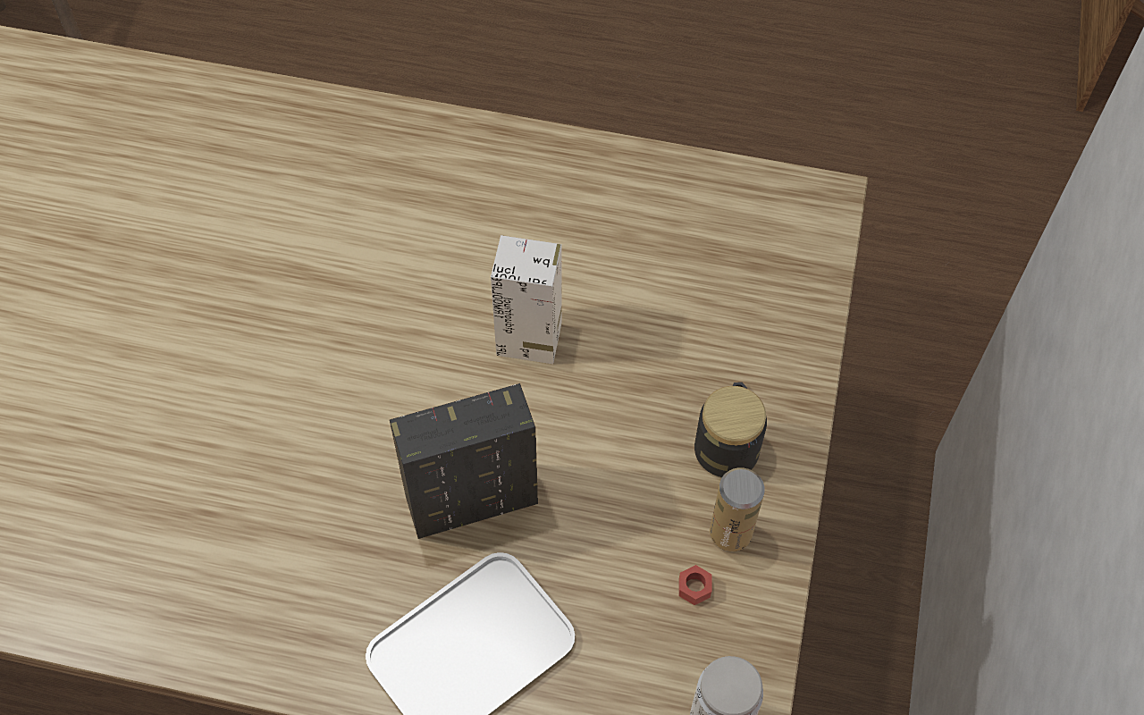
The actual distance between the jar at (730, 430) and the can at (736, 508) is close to 12 cm.
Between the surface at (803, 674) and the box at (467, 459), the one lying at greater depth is the surface at (803, 674).
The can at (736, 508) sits 170 cm from the camera.
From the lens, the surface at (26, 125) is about 214 cm away.
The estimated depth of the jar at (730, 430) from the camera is 178 cm.
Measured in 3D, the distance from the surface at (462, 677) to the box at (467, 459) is 26 cm.
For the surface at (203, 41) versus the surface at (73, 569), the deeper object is the surface at (203, 41).
